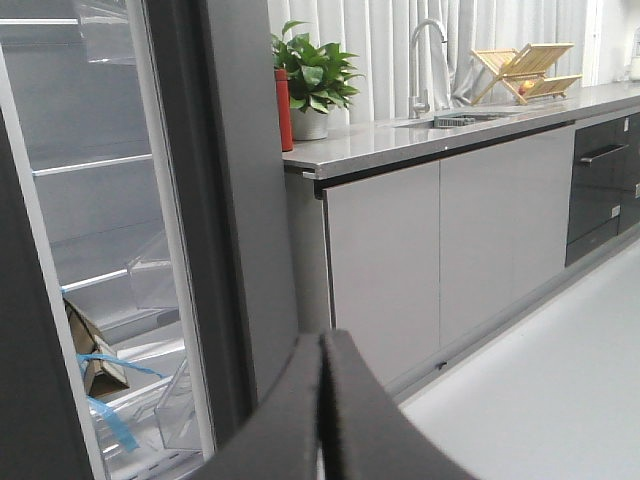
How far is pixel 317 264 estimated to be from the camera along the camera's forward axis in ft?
4.423

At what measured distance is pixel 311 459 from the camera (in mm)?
68

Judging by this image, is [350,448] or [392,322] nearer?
[350,448]

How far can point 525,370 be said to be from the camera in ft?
5.615

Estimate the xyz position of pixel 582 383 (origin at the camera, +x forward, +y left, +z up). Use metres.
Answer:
(1.636, -0.875, -0.511)

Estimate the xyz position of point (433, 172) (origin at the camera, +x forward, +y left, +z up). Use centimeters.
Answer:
(160.1, -37.9, 18.2)

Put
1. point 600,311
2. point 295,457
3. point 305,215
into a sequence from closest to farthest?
point 295,457
point 305,215
point 600,311

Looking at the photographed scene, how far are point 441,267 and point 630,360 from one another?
73.9 cm

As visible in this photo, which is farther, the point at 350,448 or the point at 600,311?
the point at 600,311

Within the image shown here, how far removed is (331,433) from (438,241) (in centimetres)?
165.5

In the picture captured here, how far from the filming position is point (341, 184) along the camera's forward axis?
4.280 ft

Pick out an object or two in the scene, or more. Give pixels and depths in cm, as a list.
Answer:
- kitchen cabinets (440,240): 169.6 cm

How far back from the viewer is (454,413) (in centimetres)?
152.7

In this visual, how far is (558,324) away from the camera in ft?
6.477

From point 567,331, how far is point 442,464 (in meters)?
2.122

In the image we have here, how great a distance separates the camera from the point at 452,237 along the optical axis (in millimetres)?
1740

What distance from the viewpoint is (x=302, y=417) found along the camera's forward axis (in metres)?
0.077

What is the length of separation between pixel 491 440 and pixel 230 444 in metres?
1.551
